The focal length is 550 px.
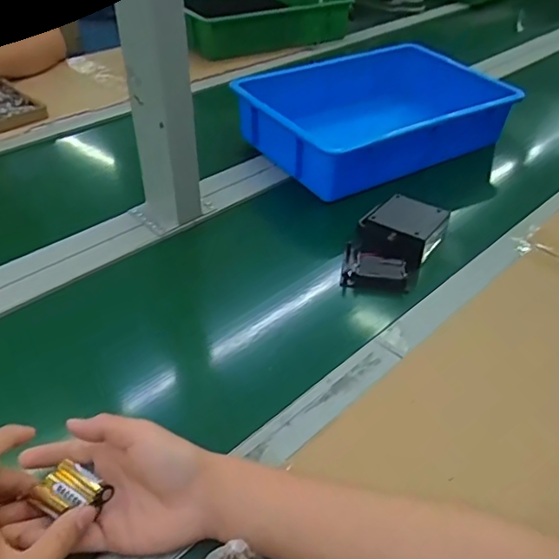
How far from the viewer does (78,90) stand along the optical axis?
3.623 ft

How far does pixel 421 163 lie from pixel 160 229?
1.364 feet

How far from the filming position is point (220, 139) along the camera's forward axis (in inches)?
46.62

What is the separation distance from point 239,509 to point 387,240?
1.307ft

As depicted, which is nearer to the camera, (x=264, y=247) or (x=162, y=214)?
(x=162, y=214)

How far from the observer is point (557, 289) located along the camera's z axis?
0.742m

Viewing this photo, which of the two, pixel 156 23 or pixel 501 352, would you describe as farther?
pixel 501 352

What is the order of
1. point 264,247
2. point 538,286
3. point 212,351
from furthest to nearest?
point 212,351 → point 264,247 → point 538,286

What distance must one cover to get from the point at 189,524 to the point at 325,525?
100 mm

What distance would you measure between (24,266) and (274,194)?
37.1 centimetres

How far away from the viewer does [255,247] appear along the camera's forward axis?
35.57 inches

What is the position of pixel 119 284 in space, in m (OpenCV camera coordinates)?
(-0.282, 0.008, 0.972)

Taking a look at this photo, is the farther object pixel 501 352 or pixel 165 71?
pixel 501 352

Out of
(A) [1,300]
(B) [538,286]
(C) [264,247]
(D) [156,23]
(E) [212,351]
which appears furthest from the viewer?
(E) [212,351]

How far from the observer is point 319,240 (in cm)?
87.8

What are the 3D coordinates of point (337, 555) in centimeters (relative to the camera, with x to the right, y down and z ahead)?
(3.8, 18.2, 36.4)

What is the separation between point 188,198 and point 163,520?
425mm

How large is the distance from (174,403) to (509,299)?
0.608 meters

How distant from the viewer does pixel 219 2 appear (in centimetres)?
153.2

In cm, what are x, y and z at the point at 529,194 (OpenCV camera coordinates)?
(37.4, -12.8, 82.5)

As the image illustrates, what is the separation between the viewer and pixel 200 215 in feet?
2.468

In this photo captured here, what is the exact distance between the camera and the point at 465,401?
42.74 inches

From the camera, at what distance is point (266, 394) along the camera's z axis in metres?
0.994
